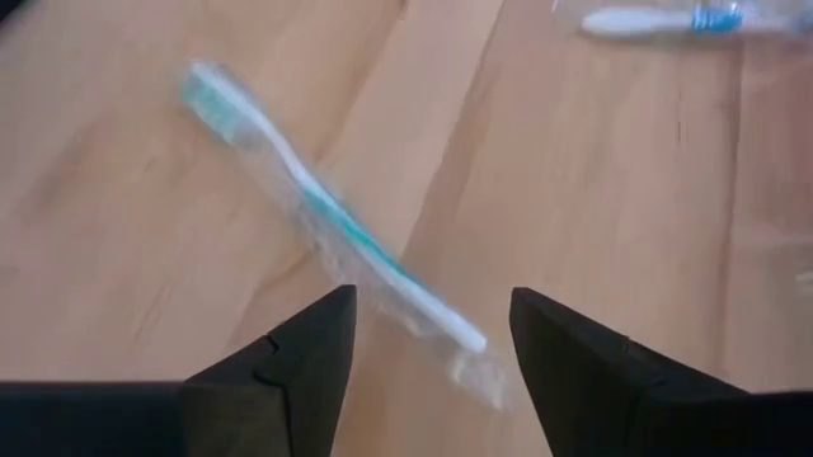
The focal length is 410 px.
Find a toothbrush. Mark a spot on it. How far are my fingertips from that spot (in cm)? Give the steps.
Where the fingertips would meet: at (443, 301), depth ≈ 10.9 cm
Toothbrush: at (221, 102), depth ≈ 17.5 cm
Forward = object depth - fingertip depth = 17.5 - 10.9 = 6.6 cm
Right of the fingertips ≈ -8.8 cm
Down from the fingertips ≈ -7.4 cm
Total distance = sqrt(forward^2 + right^2 + down^2) = sqrt(6.6^2 + (-8.8)^2 + (-7.4)^2) = 13.3 cm
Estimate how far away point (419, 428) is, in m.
0.142
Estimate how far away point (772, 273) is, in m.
0.185
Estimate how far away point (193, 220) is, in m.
0.157
